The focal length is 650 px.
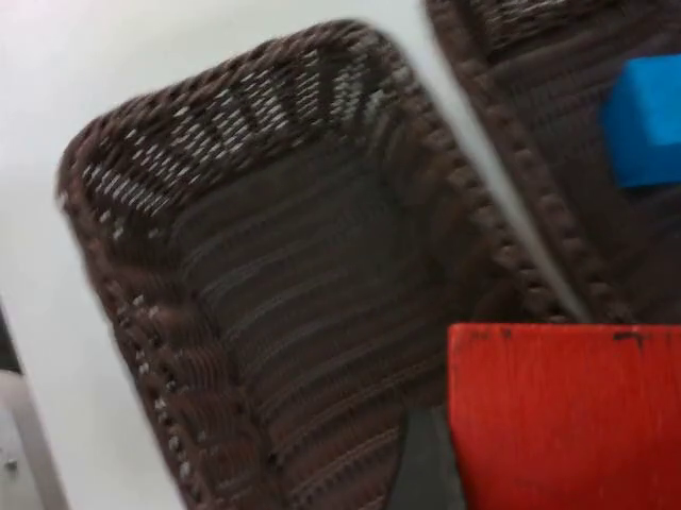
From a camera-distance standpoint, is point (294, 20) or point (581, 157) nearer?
point (581, 157)

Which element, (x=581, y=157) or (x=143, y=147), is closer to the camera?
(x=143, y=147)

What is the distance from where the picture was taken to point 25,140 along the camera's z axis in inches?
15.51

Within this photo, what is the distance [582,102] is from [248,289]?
8.66 inches

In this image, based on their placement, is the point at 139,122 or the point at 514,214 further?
the point at 514,214

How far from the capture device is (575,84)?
1.251 feet

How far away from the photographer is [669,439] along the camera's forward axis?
9.4cm

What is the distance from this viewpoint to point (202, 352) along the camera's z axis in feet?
1.09

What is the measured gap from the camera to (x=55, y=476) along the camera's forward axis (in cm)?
34.4

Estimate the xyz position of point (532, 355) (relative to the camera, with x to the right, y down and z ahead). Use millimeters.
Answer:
(30, 13, 101)

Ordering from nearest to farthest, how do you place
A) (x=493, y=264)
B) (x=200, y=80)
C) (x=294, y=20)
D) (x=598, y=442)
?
(x=598, y=442) < (x=493, y=264) < (x=200, y=80) < (x=294, y=20)

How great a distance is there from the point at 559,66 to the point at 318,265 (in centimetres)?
18.5

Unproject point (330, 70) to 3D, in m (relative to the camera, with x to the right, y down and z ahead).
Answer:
(-0.005, -0.110, 0.351)

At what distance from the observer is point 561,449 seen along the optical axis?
0.314ft

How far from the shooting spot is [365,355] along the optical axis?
343 mm

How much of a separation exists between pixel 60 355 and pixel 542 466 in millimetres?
317

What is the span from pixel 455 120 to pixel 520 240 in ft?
0.36

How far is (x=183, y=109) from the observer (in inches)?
13.21

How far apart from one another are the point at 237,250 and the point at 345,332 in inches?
2.99

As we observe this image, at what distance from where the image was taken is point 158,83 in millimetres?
404

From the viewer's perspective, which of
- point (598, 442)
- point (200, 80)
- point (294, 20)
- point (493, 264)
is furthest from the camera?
point (294, 20)

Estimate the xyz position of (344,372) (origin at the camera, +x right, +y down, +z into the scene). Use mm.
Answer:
(3, 52, 340)

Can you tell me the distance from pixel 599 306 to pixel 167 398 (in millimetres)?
197
